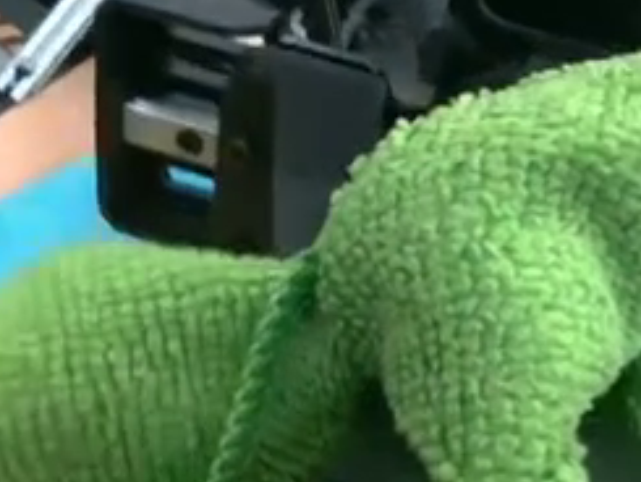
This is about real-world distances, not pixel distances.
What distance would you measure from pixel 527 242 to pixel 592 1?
3.49 inches

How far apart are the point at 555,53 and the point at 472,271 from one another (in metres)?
0.092

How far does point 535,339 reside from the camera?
76 millimetres

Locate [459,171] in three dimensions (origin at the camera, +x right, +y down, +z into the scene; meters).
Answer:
(0.014, -0.007, 0.083)

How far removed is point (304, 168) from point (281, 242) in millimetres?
14

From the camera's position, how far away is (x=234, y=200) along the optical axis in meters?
0.153

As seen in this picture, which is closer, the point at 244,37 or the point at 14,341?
the point at 14,341

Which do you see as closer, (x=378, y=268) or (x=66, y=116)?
(x=378, y=268)

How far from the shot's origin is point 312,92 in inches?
5.76

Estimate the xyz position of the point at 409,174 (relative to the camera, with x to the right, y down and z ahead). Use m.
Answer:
(0.009, -0.007, 0.085)

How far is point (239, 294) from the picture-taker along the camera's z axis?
9.0cm

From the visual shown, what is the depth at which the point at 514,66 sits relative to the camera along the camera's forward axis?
15.8 centimetres

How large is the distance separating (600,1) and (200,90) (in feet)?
0.259

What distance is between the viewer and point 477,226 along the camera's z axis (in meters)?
0.081

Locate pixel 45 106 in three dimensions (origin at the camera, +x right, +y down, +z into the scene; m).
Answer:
(-0.175, -0.087, 0.566)

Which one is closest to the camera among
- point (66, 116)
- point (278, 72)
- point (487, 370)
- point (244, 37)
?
point (487, 370)

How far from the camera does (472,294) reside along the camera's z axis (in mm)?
78

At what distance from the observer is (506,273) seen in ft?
0.258

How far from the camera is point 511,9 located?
0.153 metres

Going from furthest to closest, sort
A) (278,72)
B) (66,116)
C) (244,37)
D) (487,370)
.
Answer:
(66,116), (244,37), (278,72), (487,370)

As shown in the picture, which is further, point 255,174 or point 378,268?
point 255,174

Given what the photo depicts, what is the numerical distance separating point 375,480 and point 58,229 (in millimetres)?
435

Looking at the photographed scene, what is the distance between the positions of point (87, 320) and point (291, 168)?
0.200 feet
